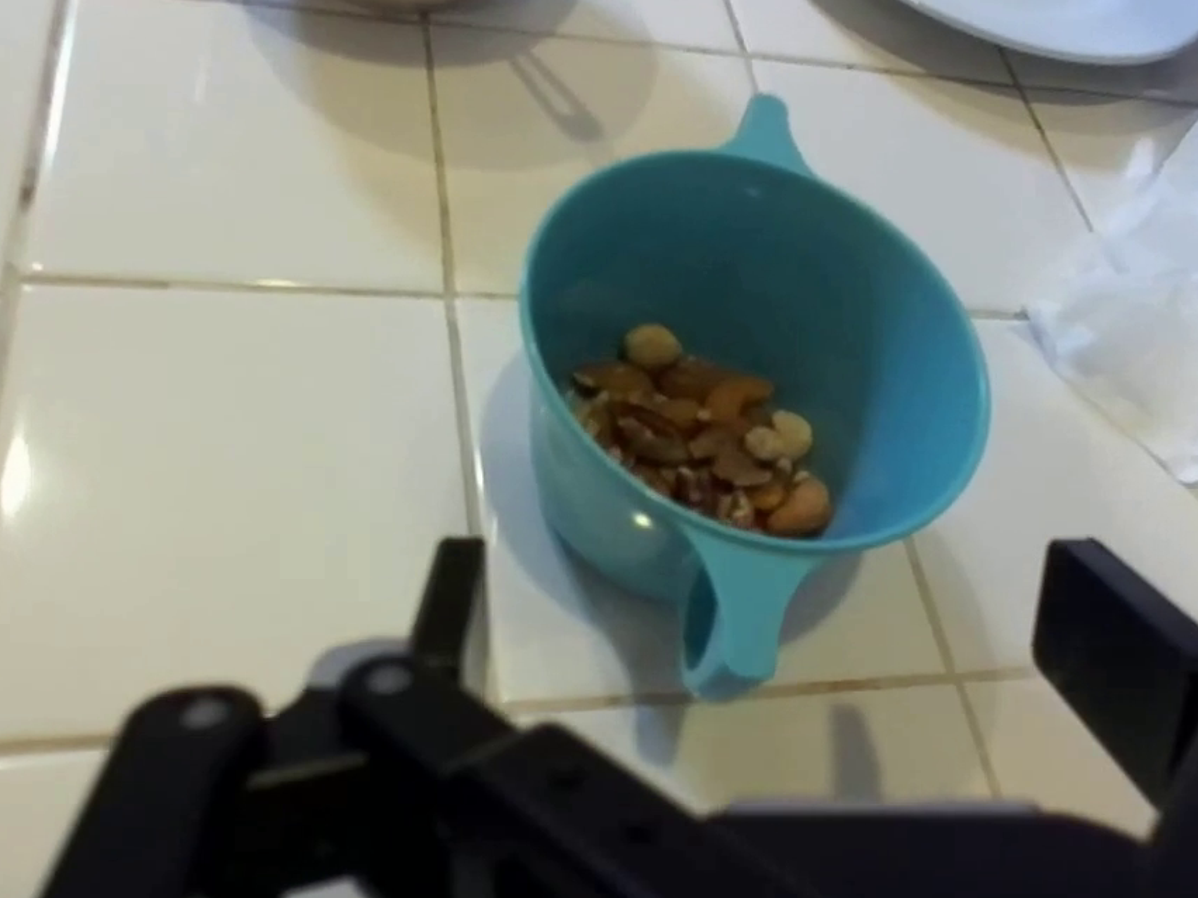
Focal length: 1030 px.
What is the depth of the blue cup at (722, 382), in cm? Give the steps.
Physical span ≈ 10.0 cm
Edges: (558, 539), (889, 224)
Span in pixels = sqrt((889 - 558)^2 + (539 - 224)^2) = 457 px
Depth = focal length * physical span / span in pixels = 1030 * 10.0 / 457 = 22.5 cm
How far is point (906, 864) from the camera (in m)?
0.089
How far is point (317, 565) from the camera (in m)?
0.221
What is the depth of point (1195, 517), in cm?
28.9
